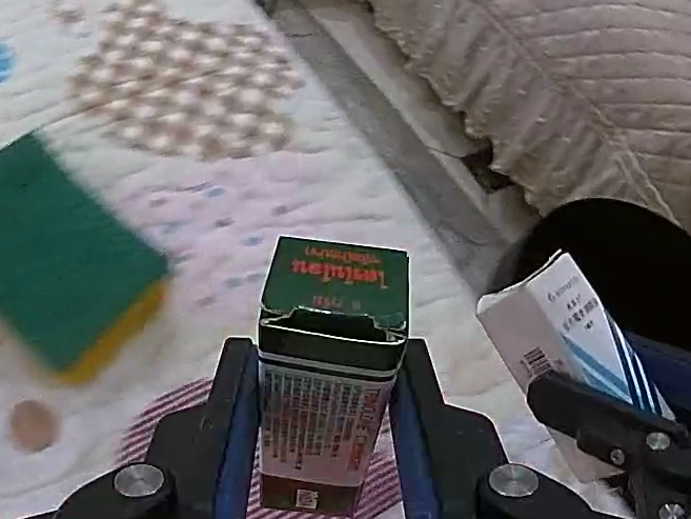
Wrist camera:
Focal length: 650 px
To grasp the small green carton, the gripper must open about 2.2 cm.
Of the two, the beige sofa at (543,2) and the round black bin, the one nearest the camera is the round black bin.
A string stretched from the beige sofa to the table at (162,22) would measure 62.2 cm.
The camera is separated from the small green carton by 10.5 cm.
